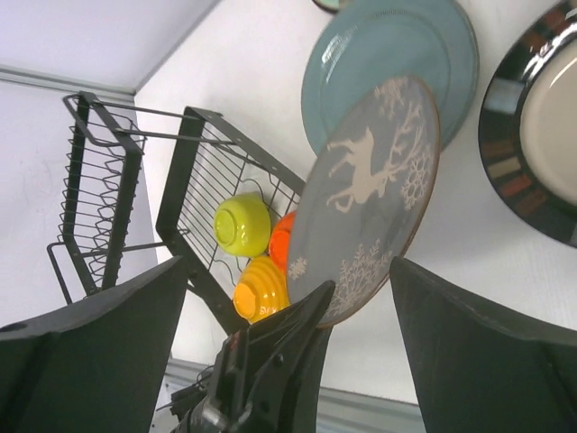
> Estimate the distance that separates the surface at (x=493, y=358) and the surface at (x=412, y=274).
5.0 cm.
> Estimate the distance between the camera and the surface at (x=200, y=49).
71.6 cm.
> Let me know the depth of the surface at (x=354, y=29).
42.6 cm.
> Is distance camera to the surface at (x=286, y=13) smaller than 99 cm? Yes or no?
Yes.
